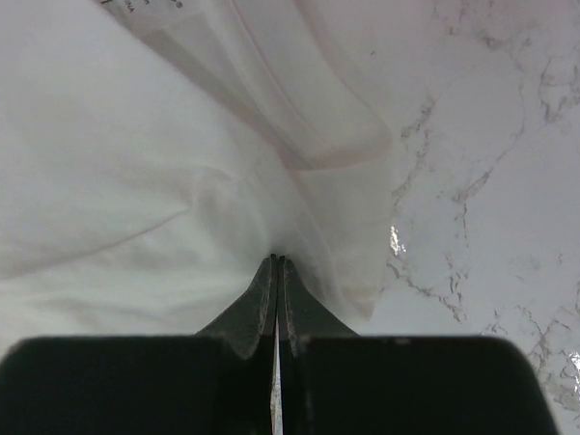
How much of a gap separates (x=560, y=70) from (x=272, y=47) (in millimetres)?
99

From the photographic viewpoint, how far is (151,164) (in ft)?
0.45

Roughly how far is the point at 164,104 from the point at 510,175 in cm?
12.9

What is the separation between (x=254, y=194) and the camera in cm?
14.1

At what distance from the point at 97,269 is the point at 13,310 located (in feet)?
0.14

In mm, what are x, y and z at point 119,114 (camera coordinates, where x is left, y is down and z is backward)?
(61, -37, -132)

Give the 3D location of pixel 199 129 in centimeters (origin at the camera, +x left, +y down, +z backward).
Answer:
(3.2, -3.1, -13.3)

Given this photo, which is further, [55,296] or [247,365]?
[55,296]

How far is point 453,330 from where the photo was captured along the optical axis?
0.537 ft

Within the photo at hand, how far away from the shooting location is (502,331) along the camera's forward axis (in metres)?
0.16

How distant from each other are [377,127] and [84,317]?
0.14 meters

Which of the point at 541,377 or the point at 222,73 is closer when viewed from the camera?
the point at 222,73

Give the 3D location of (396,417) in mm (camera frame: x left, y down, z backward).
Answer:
(-8, 16, -30)

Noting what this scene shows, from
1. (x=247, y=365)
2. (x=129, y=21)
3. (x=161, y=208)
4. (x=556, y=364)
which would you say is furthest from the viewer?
(x=556, y=364)

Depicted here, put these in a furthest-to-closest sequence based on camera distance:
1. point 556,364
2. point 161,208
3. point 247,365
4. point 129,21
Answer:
point 556,364
point 161,208
point 129,21
point 247,365

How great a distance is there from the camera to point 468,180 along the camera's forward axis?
142mm

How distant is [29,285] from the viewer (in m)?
0.15

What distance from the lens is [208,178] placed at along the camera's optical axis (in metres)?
0.14

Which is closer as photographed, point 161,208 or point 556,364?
point 161,208

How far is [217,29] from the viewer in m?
0.12

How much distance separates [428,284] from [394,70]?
0.09 meters

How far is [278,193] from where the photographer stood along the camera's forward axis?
0.463 feet

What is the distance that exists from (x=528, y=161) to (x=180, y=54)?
0.428 feet
